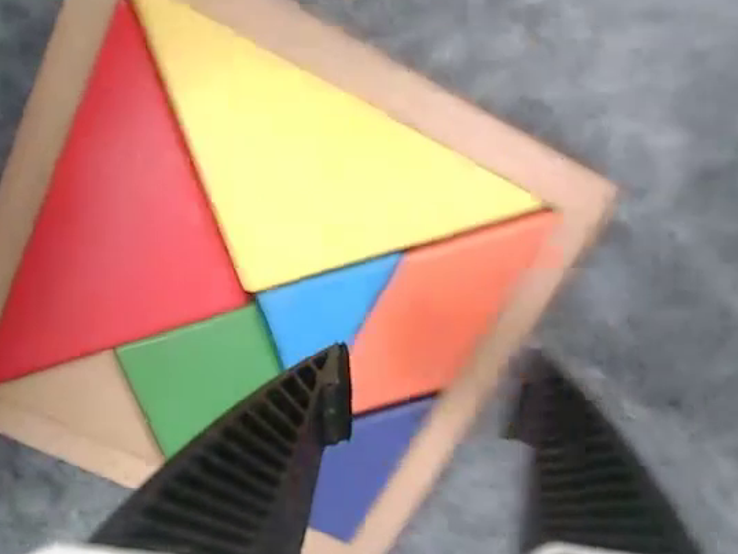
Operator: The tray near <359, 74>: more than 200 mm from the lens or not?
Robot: No.
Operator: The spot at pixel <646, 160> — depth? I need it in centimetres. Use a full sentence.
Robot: Looking through the camera, the spot at pixel <646, 160> is about 14.8 cm away.
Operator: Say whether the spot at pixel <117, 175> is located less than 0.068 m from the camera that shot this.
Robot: No.
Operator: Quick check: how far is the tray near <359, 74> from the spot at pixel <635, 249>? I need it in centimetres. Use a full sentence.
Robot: As the crow flies, the tray near <359, 74> to the spot at pixel <635, 249> is 8.0 cm.
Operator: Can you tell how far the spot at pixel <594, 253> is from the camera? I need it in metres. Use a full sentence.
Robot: The spot at pixel <594, 253> is at a depth of 0.155 m.
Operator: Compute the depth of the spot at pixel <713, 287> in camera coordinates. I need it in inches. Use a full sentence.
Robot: Along the camera's viewing axis, the spot at pixel <713, 287> is 6.2 in out.
